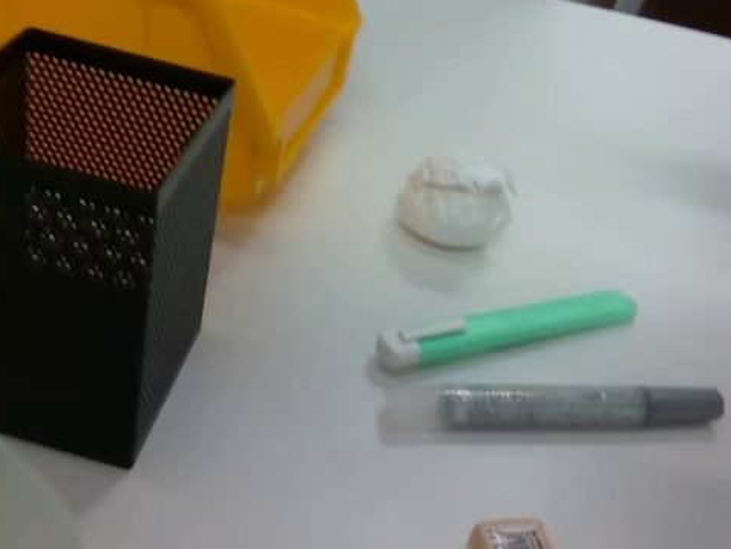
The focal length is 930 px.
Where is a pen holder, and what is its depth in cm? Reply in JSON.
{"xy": [66, 258], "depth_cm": 25.5}
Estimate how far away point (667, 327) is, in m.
0.40
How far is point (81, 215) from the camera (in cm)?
24.6
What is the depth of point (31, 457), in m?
0.29
